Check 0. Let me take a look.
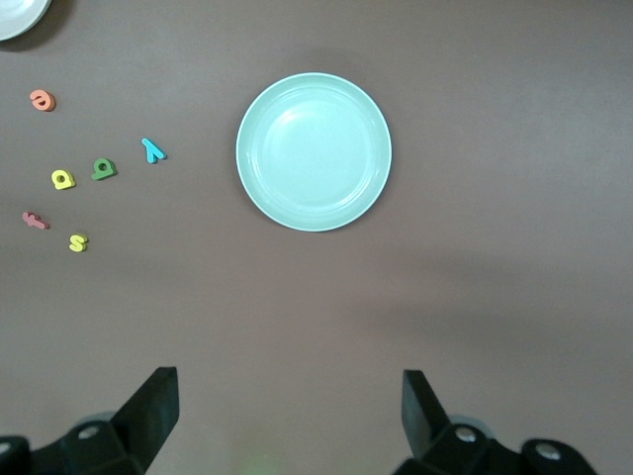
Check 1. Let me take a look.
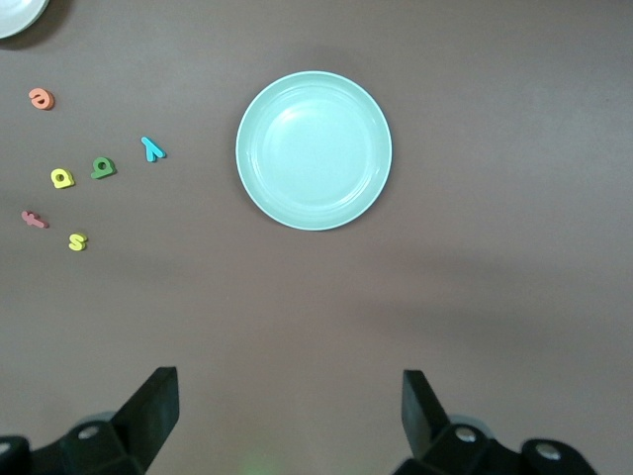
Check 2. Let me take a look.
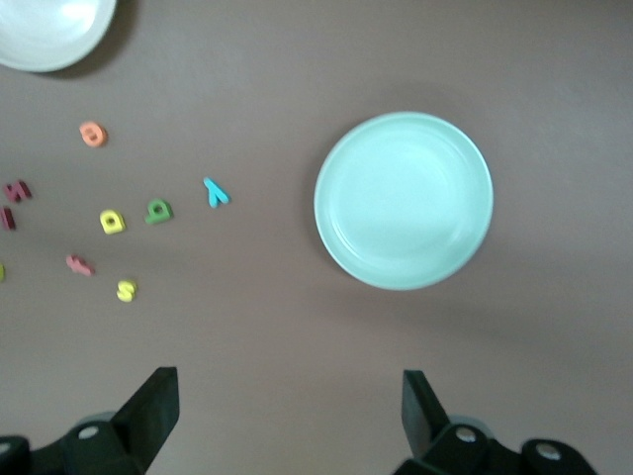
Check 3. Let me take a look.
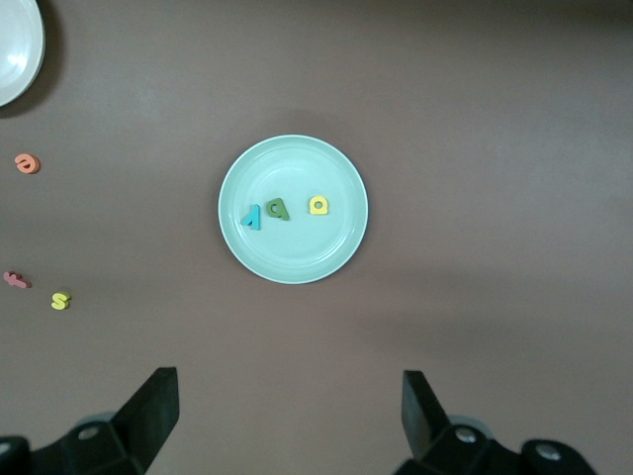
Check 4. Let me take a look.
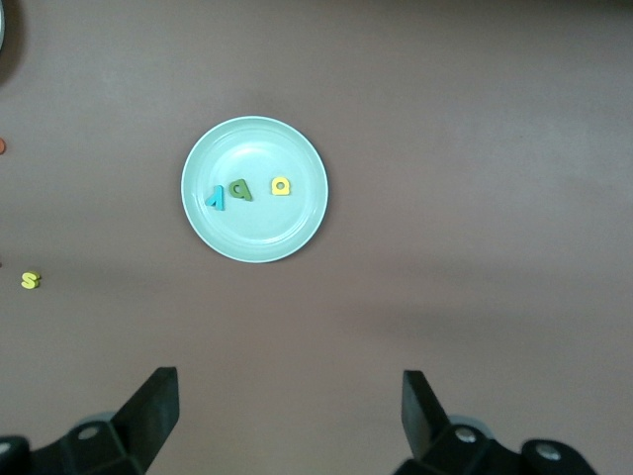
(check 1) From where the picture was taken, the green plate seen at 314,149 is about 50.5 cm away.
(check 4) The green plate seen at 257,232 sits 54.9 cm from the camera.
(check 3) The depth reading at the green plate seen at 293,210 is 52.9 cm.
